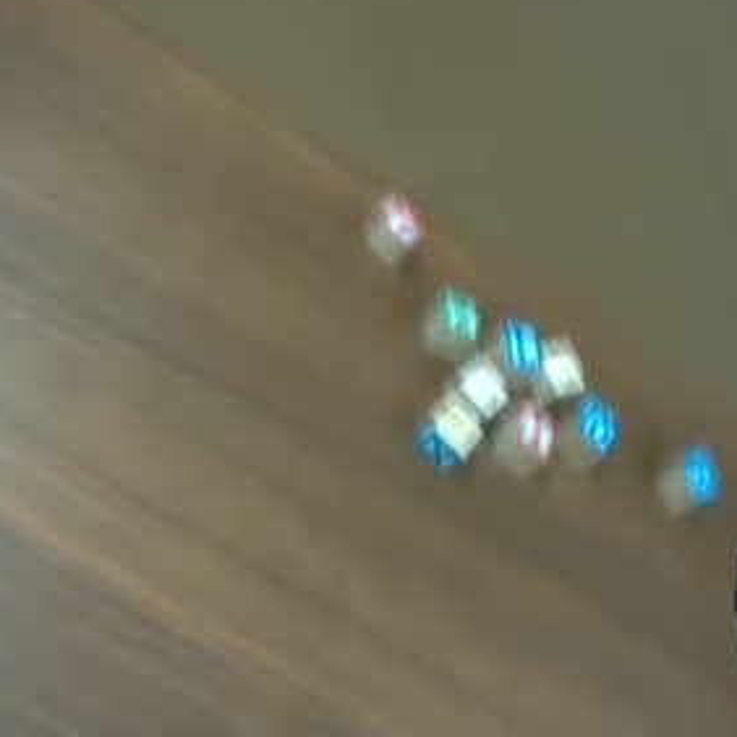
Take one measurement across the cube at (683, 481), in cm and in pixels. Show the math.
Real size: about 5.0 cm
Edge pixels: (659, 494), (718, 465)
Size in the image = sqrt((718 - 659)^2 + (494 - 465)^2) = 66 px
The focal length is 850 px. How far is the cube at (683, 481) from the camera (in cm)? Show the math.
Depth = focal length * real size / size in the image = 850 * 5.0 / 66 = 64.4 cm
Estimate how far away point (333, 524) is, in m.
0.537
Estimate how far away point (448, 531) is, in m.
0.568
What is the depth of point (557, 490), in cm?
62.2
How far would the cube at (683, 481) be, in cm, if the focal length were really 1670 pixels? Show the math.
Depth = focal length * real size / size in the image = 1670 * 5.0 / 66 = 126.5 cm
